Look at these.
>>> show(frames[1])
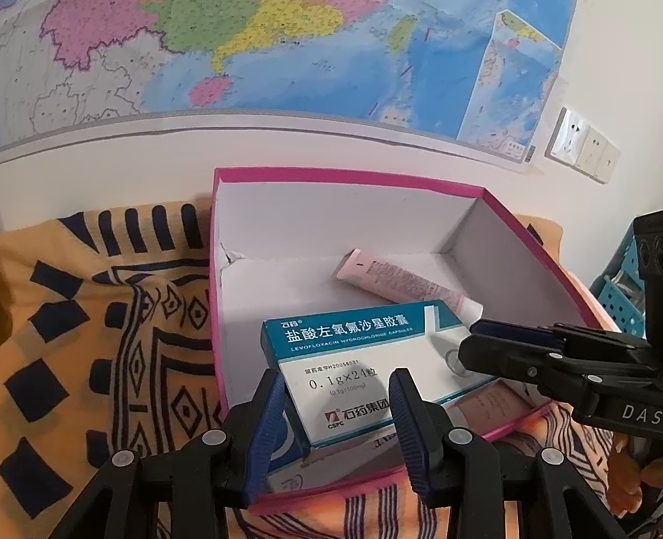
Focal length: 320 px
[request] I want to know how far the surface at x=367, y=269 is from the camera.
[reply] approximately 0.318 meters
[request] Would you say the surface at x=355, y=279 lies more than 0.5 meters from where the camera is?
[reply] no
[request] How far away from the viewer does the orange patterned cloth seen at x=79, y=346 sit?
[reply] approximately 0.201 meters
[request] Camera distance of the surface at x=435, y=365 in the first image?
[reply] approximately 0.140 meters
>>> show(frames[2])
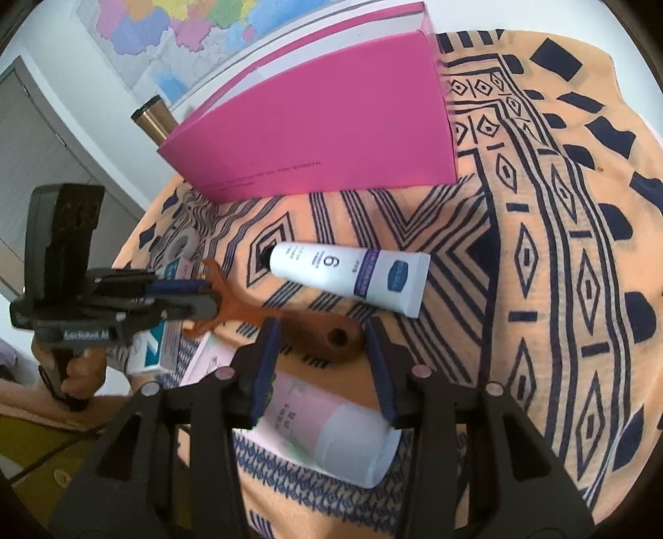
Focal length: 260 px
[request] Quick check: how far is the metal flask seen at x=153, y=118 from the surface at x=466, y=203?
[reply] approximately 0.596 meters
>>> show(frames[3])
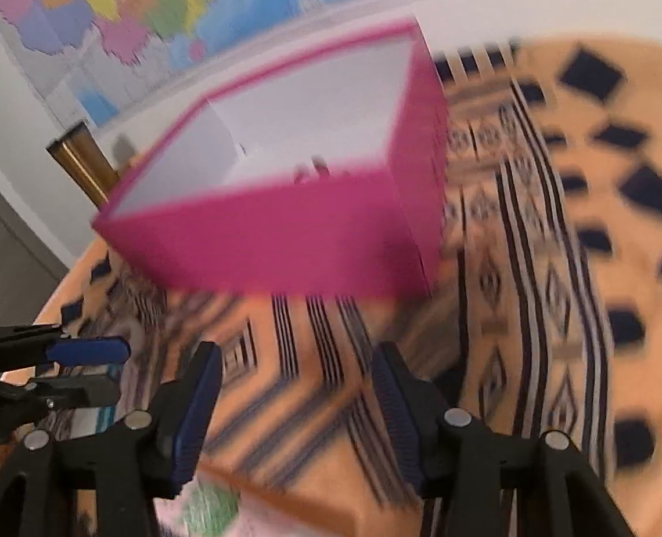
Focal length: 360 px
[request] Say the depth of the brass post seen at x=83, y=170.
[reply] approximately 0.488 meters
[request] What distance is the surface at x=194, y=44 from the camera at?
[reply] approximately 0.409 meters
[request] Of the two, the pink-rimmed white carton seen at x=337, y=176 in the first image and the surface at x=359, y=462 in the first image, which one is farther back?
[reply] the pink-rimmed white carton seen at x=337, y=176 in the first image
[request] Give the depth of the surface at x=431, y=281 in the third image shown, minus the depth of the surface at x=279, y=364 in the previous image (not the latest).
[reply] 0.080 meters
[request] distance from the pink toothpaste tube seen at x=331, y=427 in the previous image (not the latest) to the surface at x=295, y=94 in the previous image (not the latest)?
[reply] approximately 0.179 meters
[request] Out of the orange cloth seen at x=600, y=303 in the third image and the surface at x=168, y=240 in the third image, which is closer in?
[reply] the orange cloth seen at x=600, y=303 in the third image
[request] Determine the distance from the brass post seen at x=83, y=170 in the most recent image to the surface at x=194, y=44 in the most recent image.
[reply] approximately 0.288 meters
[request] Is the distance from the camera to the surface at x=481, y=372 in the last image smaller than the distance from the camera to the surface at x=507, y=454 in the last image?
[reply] no
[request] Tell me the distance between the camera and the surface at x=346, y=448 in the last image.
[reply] approximately 0.177 meters
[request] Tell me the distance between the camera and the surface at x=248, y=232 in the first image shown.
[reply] approximately 0.286 meters
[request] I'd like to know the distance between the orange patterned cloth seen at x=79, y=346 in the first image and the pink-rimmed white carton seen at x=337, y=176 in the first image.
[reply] approximately 0.271 meters
